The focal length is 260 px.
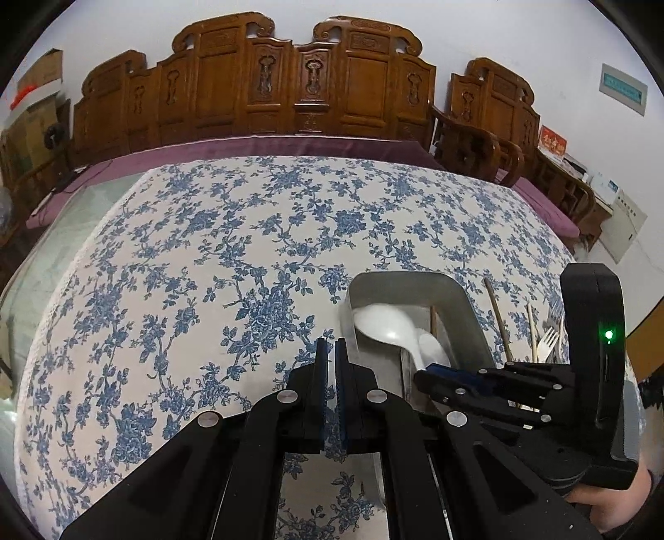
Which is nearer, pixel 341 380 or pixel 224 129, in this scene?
pixel 341 380

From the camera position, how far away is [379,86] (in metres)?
0.929

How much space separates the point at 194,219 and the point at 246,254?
0.132 metres

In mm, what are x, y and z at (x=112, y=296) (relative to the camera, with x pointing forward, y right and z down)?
(242, -288, 18)

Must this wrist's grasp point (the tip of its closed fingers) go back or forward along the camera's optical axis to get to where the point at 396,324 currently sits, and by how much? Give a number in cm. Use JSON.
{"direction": "forward", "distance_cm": 8.2}

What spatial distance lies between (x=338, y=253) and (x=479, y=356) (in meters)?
0.212

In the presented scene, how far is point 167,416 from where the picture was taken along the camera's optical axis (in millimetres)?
172

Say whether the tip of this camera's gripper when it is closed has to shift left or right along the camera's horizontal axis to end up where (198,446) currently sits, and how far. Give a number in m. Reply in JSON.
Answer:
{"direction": "left", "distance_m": 0.037}

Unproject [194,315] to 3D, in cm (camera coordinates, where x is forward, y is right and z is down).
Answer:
(24.6, -14.9, 3.5)

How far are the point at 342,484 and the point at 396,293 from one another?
0.634 ft

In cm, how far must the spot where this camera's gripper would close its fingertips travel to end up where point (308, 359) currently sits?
11.0

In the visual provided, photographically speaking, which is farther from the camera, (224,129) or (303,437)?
(224,129)

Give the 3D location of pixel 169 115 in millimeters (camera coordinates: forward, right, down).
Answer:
(875, -806, -832)

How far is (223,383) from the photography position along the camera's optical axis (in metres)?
0.204

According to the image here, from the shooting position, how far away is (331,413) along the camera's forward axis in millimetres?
199

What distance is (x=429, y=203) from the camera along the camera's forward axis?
457 millimetres

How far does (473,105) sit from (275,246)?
4.564ft

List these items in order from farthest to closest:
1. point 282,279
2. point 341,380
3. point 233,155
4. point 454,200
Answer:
point 233,155
point 454,200
point 282,279
point 341,380

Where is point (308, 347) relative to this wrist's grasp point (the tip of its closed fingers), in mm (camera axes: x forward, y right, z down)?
(109, -22, 27)

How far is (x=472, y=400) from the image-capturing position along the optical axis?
12.9 cm

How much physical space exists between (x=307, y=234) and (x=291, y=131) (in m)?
0.936

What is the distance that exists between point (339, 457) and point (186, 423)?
5.30 inches

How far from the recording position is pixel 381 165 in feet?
1.833

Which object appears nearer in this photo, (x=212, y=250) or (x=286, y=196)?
(x=212, y=250)

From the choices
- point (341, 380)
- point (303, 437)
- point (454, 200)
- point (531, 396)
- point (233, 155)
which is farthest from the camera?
point (233, 155)

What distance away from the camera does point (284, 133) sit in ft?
3.369

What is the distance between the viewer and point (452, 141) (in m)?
0.847
